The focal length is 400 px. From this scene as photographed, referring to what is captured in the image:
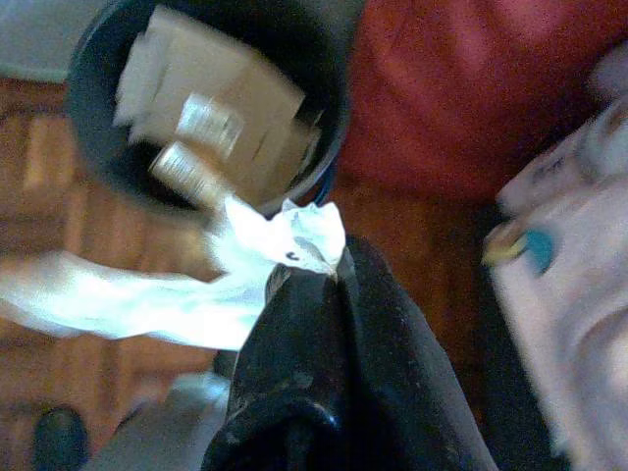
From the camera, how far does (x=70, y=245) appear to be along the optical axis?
26.13 inches

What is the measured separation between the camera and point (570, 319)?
37.3cm

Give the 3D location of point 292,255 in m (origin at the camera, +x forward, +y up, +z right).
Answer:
(0.081, -0.004, -0.004)

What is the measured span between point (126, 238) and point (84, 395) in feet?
0.84

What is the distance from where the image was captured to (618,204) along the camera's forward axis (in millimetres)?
338

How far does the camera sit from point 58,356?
0.63 meters

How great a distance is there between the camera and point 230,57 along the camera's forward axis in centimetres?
52.4

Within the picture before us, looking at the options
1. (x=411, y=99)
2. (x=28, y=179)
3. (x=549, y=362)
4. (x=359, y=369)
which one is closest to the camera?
(x=359, y=369)

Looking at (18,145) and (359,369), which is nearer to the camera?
(359,369)

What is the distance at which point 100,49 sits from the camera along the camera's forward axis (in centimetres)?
44.1

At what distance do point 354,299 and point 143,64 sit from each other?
52.8 cm

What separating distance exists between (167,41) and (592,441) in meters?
0.64

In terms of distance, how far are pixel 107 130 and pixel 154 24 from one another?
0.14 meters

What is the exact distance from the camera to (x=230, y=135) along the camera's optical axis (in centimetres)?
54.2

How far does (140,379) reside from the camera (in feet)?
2.09

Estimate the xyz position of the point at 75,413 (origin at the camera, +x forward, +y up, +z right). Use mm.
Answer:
(625, -282, -377)

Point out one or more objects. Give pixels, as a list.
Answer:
- crumpled white wrapper (235,265)

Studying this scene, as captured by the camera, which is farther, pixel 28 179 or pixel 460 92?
pixel 28 179
